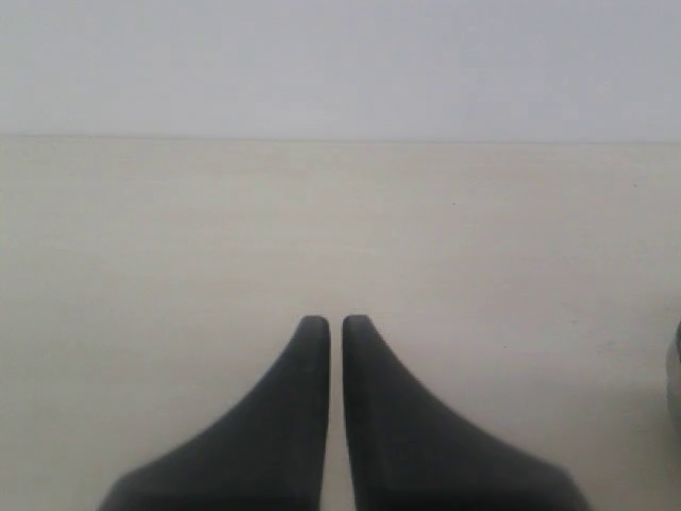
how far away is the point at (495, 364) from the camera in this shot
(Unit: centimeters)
35.7 centimeters
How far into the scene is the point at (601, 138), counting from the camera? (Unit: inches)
26.2 inches
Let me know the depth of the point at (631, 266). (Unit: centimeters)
44.7 centimeters
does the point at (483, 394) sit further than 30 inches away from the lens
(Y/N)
N
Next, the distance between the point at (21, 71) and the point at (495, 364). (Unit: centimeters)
62.9 centimeters
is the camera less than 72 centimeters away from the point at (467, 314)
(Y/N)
Y
